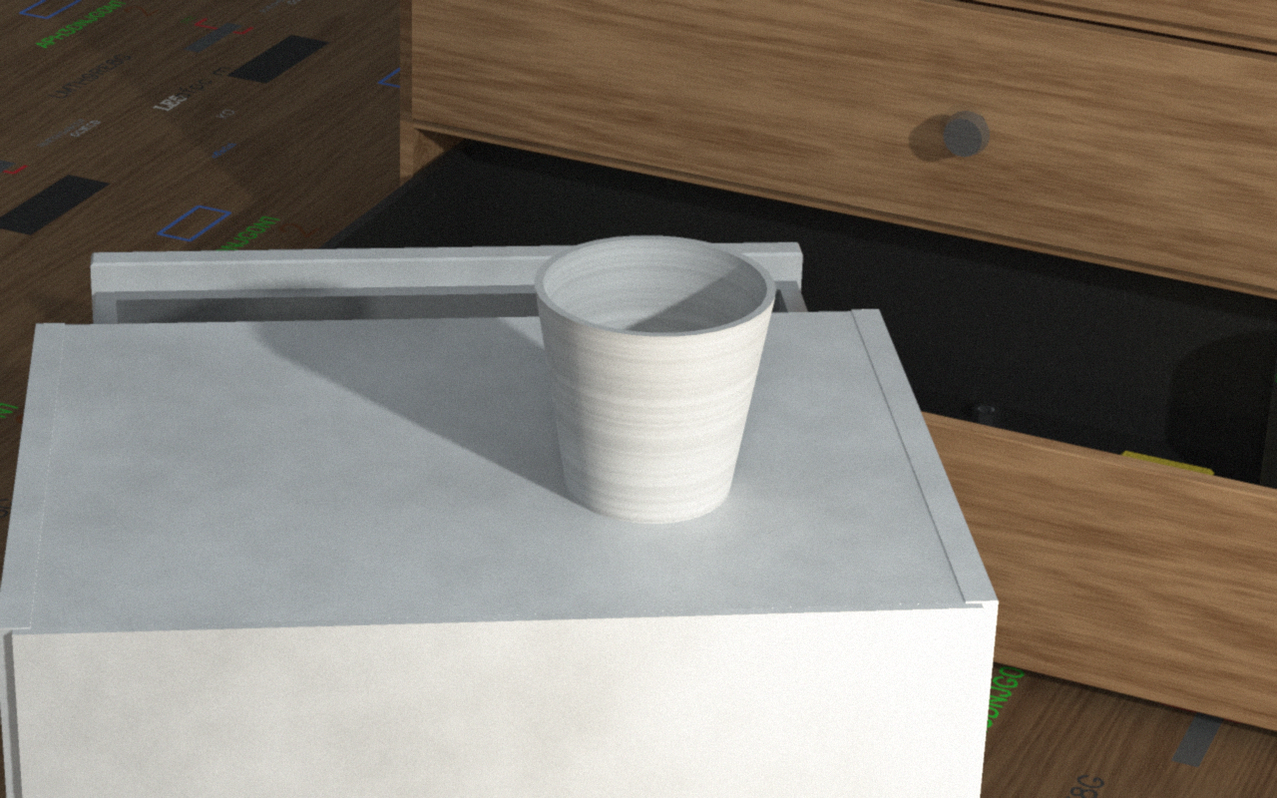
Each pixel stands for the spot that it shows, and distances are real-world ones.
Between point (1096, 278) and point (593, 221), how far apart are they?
34.7cm

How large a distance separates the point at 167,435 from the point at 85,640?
0.445 ft

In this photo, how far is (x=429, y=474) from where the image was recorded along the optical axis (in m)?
1.11

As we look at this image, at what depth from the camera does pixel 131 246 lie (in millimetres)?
2299

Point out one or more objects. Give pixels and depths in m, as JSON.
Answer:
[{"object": "cup", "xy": [650, 388], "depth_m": 1.056}]

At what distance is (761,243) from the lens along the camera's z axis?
1.33 m

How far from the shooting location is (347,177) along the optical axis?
2425 millimetres

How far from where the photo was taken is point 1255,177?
6.159 feet

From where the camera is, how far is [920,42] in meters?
1.93

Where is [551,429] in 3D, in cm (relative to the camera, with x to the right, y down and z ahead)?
(-3.1, 1.1, 114.8)

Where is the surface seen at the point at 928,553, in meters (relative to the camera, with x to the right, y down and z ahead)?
(0.096, 0.051, 1.076)

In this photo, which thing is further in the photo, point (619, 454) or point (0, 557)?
point (0, 557)

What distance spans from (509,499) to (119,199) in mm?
1330

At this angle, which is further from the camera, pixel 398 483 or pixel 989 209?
pixel 989 209

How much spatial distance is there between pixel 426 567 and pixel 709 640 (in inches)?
3.80

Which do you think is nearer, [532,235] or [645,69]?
[645,69]

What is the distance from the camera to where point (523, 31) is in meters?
2.04

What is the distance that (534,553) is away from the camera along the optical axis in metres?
1.07
